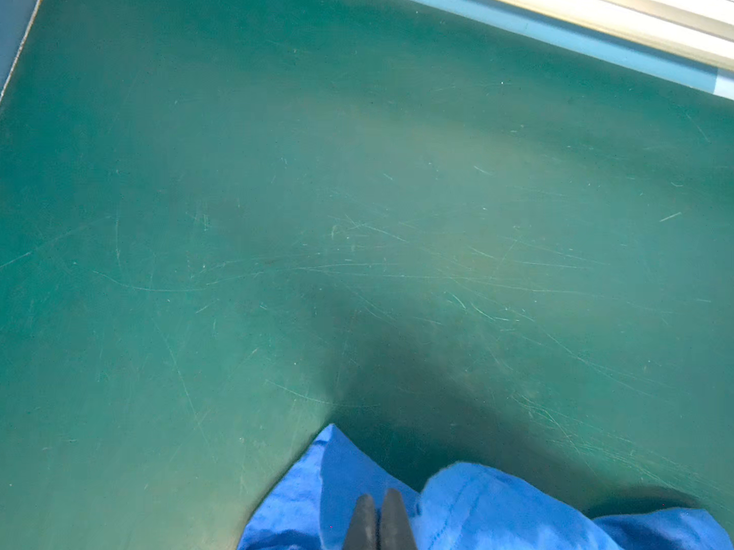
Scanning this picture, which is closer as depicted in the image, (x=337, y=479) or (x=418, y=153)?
(x=337, y=479)

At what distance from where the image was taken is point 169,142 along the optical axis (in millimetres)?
285

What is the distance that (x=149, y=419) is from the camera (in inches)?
9.46

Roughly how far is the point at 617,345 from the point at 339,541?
263 mm

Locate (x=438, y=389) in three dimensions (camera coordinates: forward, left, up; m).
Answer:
(0.261, -0.056, -0.084)

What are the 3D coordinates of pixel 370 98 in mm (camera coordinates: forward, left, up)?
(310, -3, 145)

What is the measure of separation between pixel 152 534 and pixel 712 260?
50.2 cm

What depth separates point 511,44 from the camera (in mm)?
337

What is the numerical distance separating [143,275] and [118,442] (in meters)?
0.111

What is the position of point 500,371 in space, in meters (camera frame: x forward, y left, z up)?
(0.269, -0.107, -0.073)

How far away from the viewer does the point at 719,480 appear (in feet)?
0.874

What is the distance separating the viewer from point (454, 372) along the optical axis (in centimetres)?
26.5

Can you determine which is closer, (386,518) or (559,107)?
(386,518)

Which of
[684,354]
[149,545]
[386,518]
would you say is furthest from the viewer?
[684,354]

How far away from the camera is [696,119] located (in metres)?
0.339

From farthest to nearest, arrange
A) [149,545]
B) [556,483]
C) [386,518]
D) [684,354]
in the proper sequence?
[684,354]
[556,483]
[149,545]
[386,518]

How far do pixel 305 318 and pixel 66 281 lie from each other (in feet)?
0.569

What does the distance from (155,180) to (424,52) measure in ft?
0.837

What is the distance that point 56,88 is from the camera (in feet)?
0.943

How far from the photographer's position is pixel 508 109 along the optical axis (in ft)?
1.054

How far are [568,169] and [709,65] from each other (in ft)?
0.616

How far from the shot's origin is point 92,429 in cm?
23.6

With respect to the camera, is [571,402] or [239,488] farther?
[571,402]
